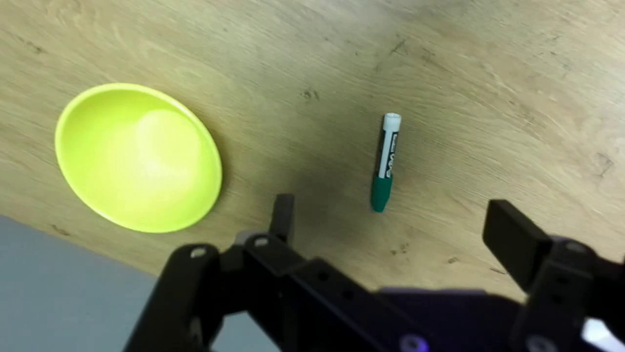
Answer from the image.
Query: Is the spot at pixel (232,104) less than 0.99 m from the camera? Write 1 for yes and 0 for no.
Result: 1
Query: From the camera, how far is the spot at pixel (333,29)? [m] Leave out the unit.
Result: 0.373
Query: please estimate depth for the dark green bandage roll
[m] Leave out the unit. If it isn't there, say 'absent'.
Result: absent
